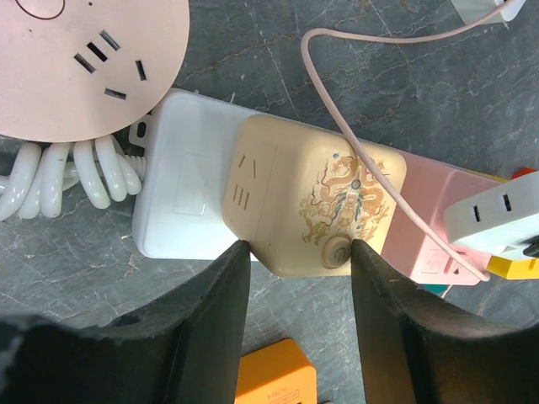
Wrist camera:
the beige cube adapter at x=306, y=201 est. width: 7.4 cm
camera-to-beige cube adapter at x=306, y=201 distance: 12.9 cm
